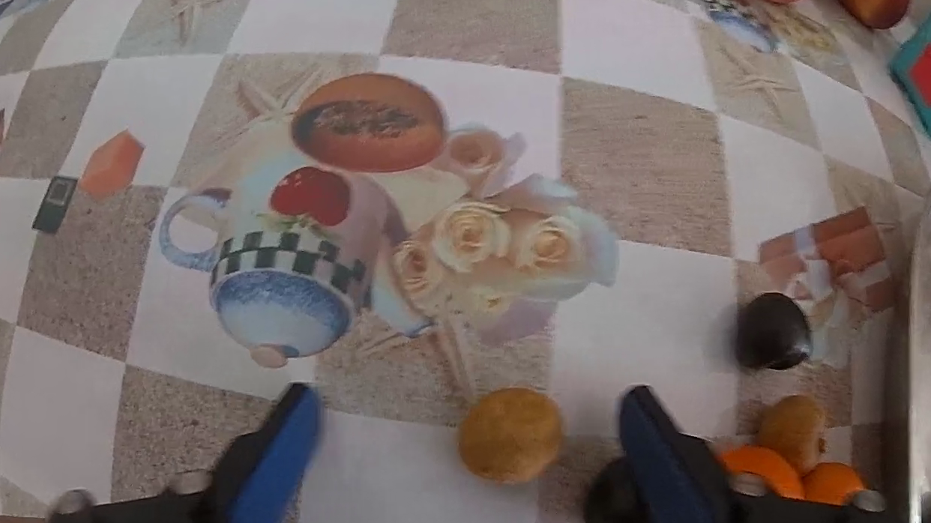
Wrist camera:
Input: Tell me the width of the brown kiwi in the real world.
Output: My estimate is 2.6 centimeters.
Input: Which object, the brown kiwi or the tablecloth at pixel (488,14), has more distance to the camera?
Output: My answer is the tablecloth.
